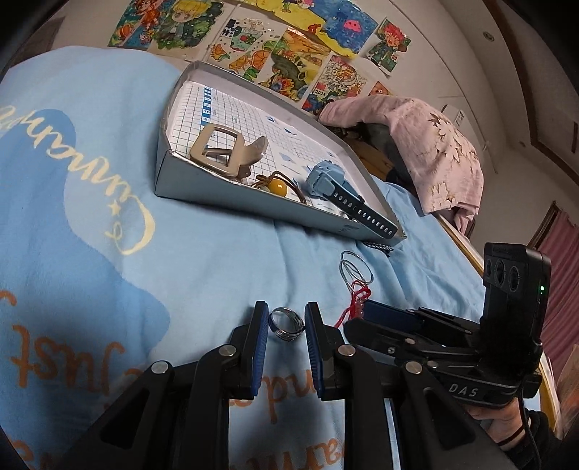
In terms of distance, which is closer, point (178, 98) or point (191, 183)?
point (191, 183)

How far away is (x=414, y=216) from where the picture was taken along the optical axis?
43.5cm

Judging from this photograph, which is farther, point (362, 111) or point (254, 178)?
point (362, 111)

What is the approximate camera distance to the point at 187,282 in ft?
0.332

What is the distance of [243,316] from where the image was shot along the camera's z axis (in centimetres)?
10.4

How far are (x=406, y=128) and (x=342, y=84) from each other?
0.639 metres

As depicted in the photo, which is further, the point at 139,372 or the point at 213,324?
the point at 213,324

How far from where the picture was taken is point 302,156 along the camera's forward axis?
0.995 ft

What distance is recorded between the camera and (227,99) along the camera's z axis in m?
0.258

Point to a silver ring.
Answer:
(287,324)

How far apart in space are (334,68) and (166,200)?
121.8cm

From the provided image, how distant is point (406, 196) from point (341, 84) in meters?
0.861

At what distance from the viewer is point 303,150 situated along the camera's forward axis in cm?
31.9

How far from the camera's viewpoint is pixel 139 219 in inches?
4.15

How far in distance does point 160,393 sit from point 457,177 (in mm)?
743

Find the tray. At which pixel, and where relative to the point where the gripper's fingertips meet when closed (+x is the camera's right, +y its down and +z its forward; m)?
[253, 197], offset (-0.023, -0.074, 0.025)

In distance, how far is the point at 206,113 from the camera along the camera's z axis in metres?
0.202

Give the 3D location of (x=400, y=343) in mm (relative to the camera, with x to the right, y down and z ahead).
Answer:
(73, 59, 121)

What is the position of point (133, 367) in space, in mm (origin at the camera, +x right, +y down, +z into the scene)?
(-58, 44, 62)
